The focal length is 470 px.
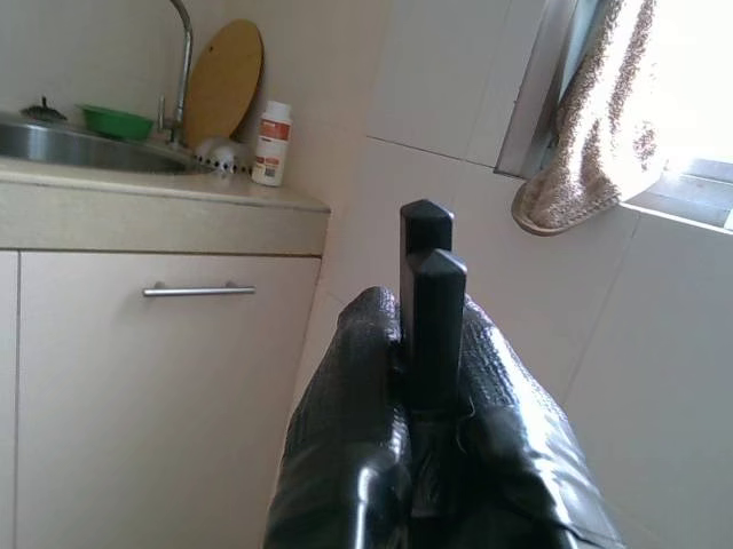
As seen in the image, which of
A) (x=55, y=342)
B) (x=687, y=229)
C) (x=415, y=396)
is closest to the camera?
(x=415, y=396)

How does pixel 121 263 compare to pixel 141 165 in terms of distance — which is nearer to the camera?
pixel 121 263

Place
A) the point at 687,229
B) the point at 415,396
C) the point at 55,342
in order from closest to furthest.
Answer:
1. the point at 415,396
2. the point at 687,229
3. the point at 55,342

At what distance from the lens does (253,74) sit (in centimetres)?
87.0

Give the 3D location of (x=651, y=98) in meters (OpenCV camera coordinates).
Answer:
(0.258, -0.156, 0.432)

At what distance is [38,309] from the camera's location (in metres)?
0.539

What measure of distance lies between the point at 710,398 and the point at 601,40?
1.027 feet

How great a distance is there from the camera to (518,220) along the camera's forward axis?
16.49 inches

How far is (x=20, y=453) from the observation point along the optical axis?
590 mm

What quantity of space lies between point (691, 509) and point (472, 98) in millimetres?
425

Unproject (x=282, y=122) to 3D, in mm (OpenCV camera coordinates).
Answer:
(-139, -232, 748)

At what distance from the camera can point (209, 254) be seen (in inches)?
24.66

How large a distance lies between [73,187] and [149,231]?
0.305 ft

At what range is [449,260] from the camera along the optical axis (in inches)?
2.38

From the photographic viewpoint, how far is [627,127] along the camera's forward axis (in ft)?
1.399

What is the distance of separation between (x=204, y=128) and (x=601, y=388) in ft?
2.722

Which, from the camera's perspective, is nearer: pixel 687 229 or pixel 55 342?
pixel 687 229

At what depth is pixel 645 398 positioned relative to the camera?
382mm

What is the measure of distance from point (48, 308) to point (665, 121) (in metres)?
0.683

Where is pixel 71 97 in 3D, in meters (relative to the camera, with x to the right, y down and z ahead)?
(-0.595, -0.340, 0.931)

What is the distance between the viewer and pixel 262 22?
0.878m

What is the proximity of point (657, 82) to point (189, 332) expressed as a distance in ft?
2.023
